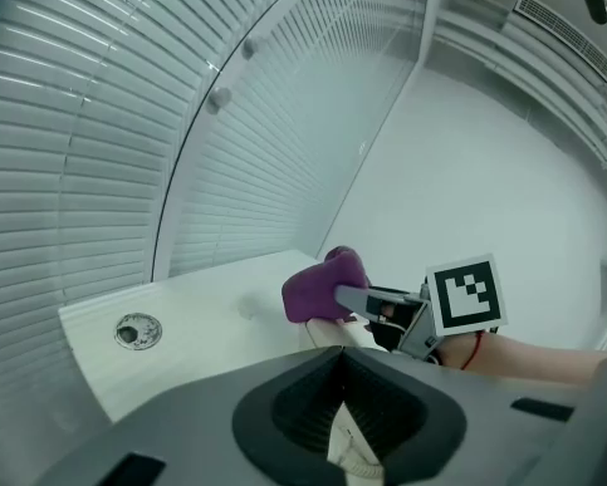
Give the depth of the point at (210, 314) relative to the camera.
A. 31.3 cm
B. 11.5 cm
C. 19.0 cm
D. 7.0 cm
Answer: A. 31.3 cm
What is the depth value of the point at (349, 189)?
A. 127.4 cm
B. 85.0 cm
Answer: A. 127.4 cm
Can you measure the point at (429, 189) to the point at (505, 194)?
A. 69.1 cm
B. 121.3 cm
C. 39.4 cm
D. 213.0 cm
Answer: A. 69.1 cm
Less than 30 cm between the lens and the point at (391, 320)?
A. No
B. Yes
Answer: B. Yes
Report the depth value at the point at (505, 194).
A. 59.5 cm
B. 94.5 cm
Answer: B. 94.5 cm
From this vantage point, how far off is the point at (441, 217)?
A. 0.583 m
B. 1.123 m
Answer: B. 1.123 m
